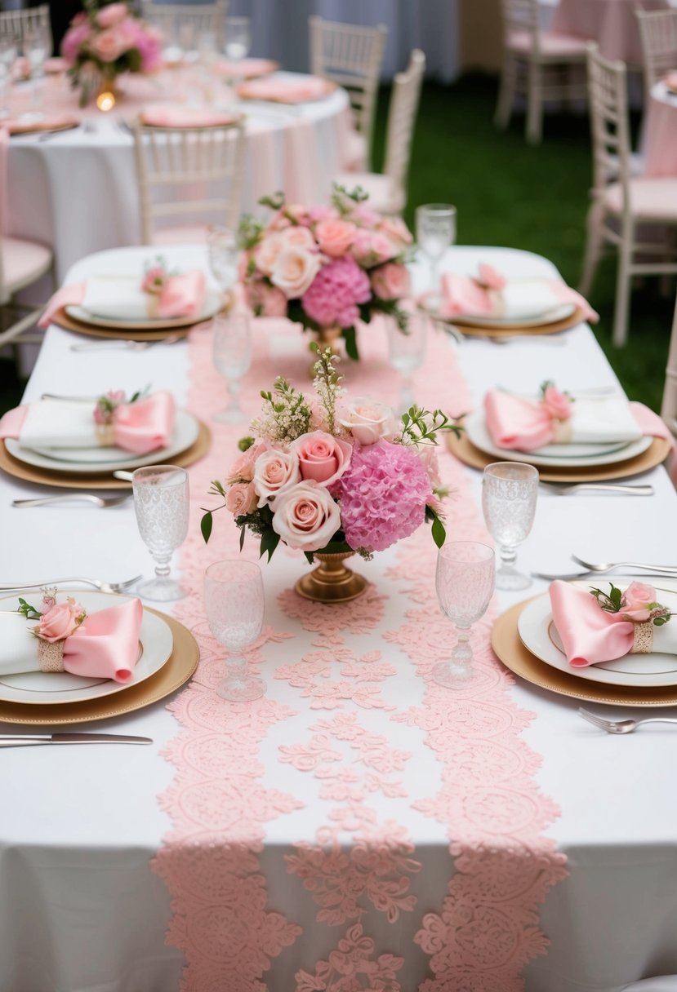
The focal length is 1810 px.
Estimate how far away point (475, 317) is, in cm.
321.4
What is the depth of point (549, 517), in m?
2.535
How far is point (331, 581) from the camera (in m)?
2.351
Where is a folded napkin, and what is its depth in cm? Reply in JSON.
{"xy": [132, 298], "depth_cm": 325.0}
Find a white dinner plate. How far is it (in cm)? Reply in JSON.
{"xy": [106, 453], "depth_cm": 267.6}
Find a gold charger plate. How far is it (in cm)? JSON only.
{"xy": [567, 473], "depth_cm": 264.2}
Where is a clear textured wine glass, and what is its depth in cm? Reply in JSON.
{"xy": [235, 622], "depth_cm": 213.5}
